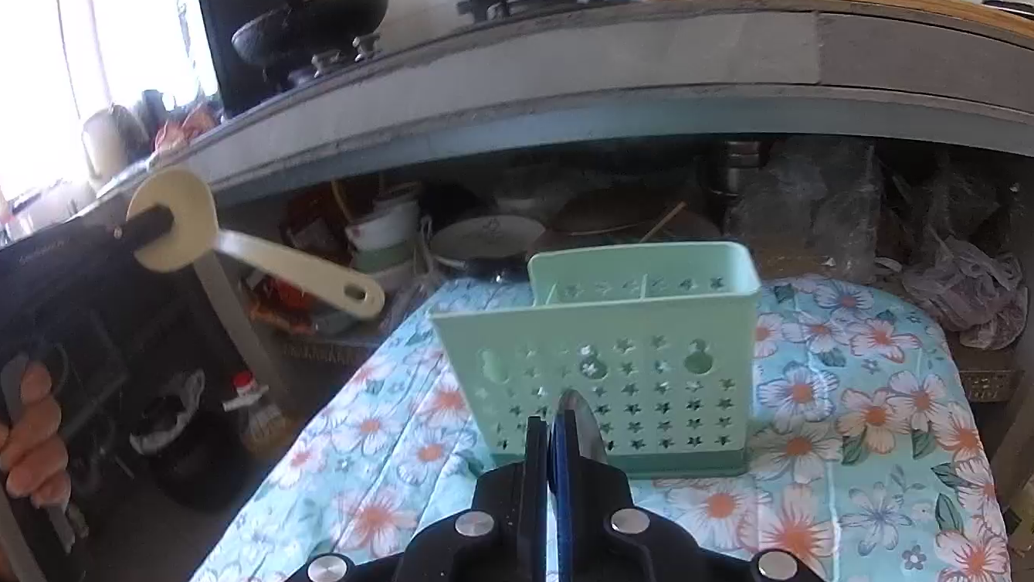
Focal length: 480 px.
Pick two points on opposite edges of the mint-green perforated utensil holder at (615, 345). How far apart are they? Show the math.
True span ≈ 17.7 cm
Opposite edges: (448, 359), (753, 359)
Apparent span = 753 − 448 = 305 px
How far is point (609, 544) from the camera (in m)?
0.075
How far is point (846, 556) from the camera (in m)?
0.213
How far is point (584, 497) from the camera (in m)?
0.089
